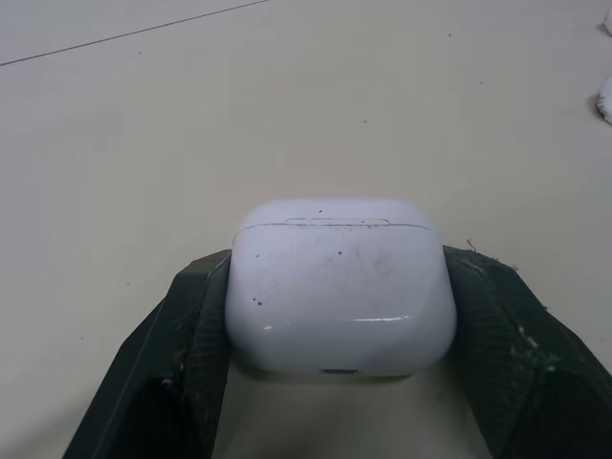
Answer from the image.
1. How far is the white earbud case located at (339, 283) to the spot at pixel (327, 433)? Give it in mm.
Around 35 mm, point to point.
2. What's the z-distance of the white earbud case located at (339, 283) from the camera? Give it in mm.
77 mm or so.
3. What's the range from the camera to the spot at pixel (562, 326)? Give it in mm.
It's roughly 63 mm from the lens.
